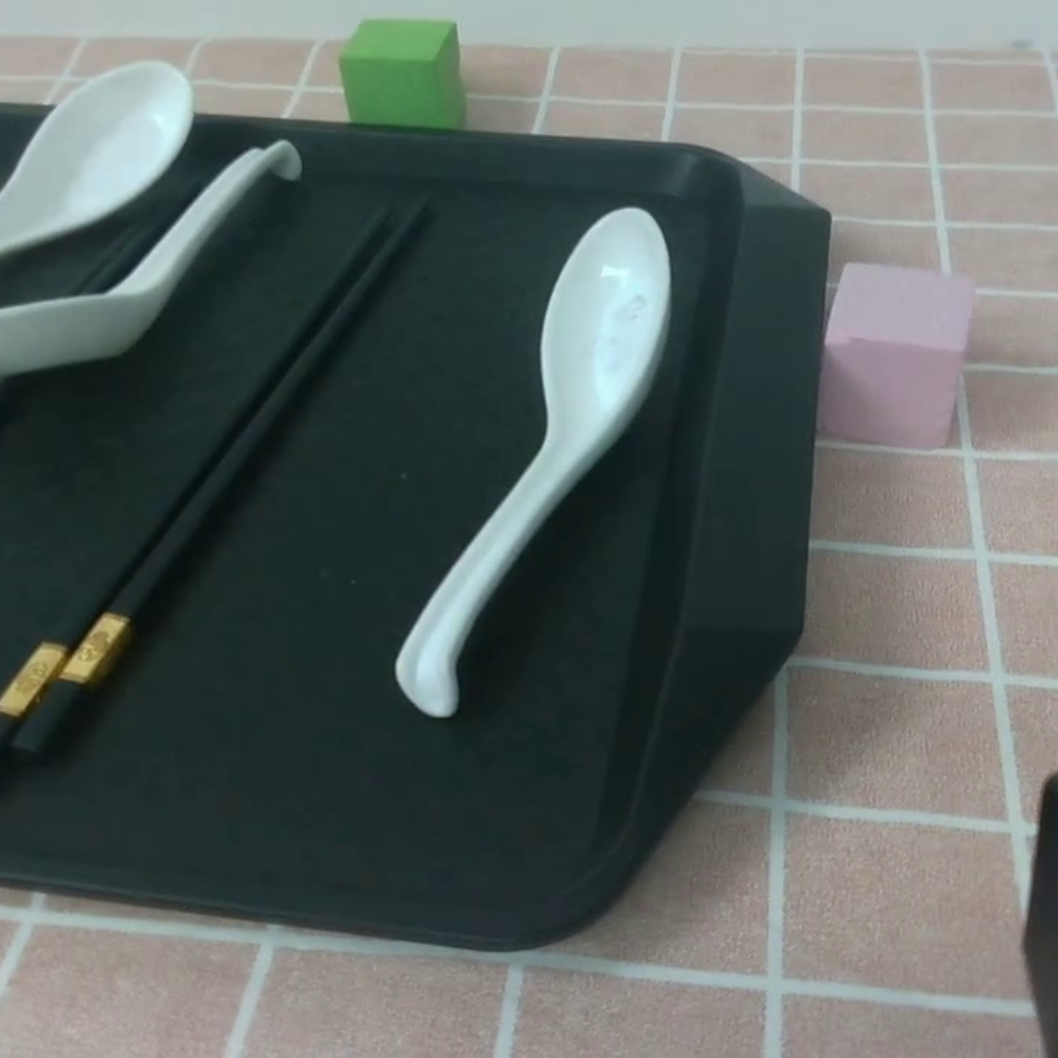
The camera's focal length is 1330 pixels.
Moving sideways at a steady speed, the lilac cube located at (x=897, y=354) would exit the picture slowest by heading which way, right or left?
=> Left
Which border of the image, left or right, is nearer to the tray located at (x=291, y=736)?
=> Left
